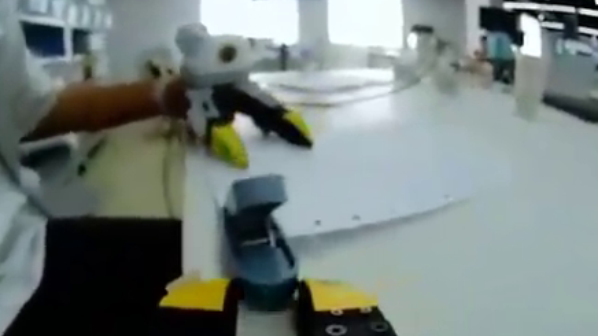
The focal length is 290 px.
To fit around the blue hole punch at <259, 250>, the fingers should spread 2.6 cm.
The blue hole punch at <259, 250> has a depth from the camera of 12.3 cm.
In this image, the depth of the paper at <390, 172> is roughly 24.2 cm.
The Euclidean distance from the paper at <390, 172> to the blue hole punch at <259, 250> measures 16.6 cm.
